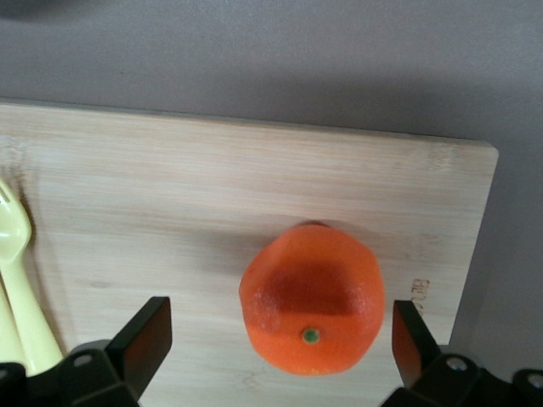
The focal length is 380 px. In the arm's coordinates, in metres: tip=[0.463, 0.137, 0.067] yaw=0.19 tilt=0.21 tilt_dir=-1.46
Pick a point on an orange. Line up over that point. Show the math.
Orange: at (312, 299)
Going straight down, the gripper lands at: (283, 309)
Error right in the picture ≈ 0.013 m
Error up in the picture ≈ 0.005 m
Picture right, in the arm's axes = (cos(yaw), sin(yaw)) = (cos(0.19), sin(0.19)) = (0.982, 0.189)
Picture up, in the arm's axes = (-sin(yaw), cos(yaw)) = (-0.189, 0.982)
Move = error right · picture right + error up · picture up = 0.013 · (0.982, 0.189) + 0.005 · (-0.189, 0.982) = (0.012, 0.007) m
New position = tip + move = (0.463, 0.137) + (0.012, 0.007) = (0.475, 0.144) m
Distance to move = √(0.012² + 0.007²) = 0.014 m
Already lined up (within 0.02 m)? 0.014 < 0.02, so yes
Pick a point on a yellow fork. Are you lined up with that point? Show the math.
Yellow fork: at (12, 233)
Going straight down, the gripper lands at: (283, 309)
Error right in the picture ≈ -0.158 m
Error up in the picture ≈ 0.019 m
Picture right, in the arm's axes = (cos(yaw), sin(yaw)) = (cos(0.19), sin(0.19)) = (0.982, 0.189)
Picture up, in the arm's axes = (-sin(yaw), cos(yaw)) = (-0.189, 0.982)
Move = error right · picture right + error up · picture up = -0.158 · (0.982, 0.189) + 0.019 · (-0.189, 0.982) = (-0.159, -0.011) m
New position = tip + move = (0.463, 0.137) + (-0.159, -0.011) = (0.304, 0.126) m
Distance to move = √((-0.159)² + (-0.011)²) = 0.159 m
Lined up (within 0.02 m)? 0.159 ≥ 0.02, so no
